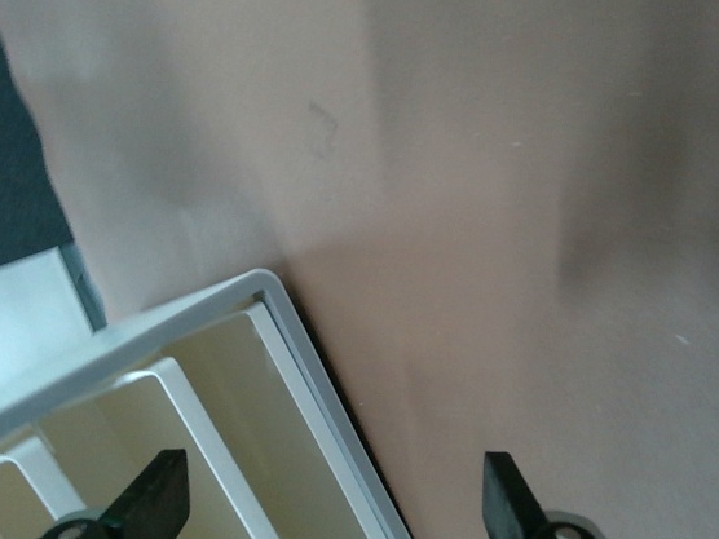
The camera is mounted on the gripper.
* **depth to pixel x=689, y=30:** 5.1 inches.
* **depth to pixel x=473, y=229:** 8.0 inches.
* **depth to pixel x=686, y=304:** 6.1 inches.
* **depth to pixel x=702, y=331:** 6.1 inches.
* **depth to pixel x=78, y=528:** 4.1 inches.
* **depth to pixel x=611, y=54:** 5.7 inches.
